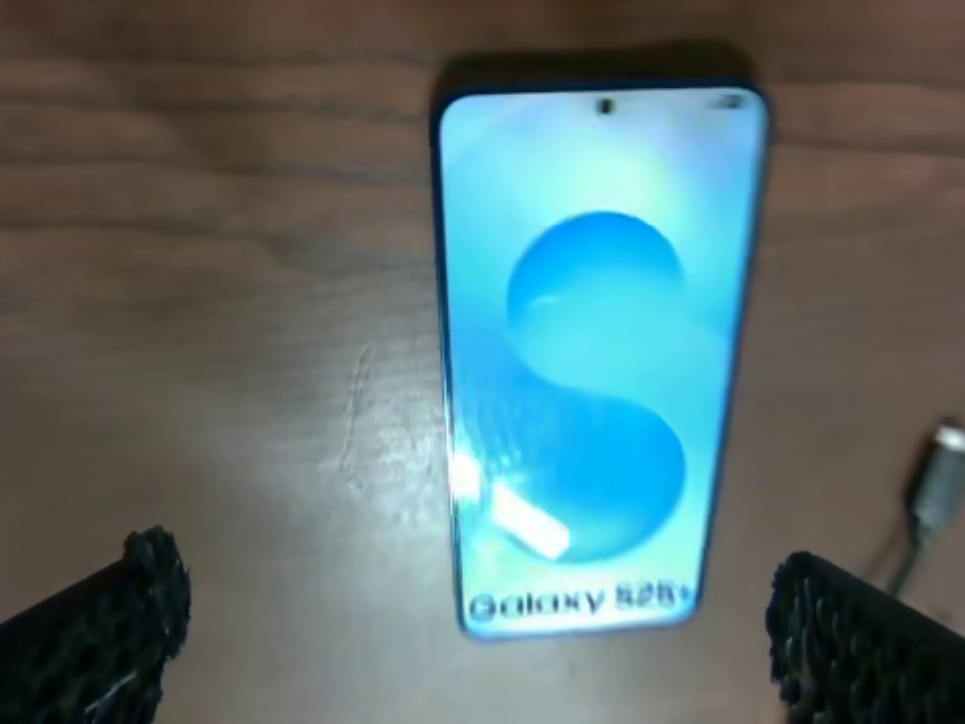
[request] Give the two-axis move, ignoring depth, that centers the gripper on the phone seen at (x=600, y=179).
a. right: 2.8 centimeters; up: 4.5 centimeters
b. right: 2.8 centimeters; down: 4.5 centimeters
c. left: 2.8 centimeters; up: 4.5 centimeters
d. left: 2.8 centimeters; down: 4.5 centimeters
[reply] a
[request] tcp to the phone seen at (x=600, y=179) along the approach axis, how far
a. 1.7 centimeters
b. 3.6 centimeters
c. 7.7 centimeters
[reply] c
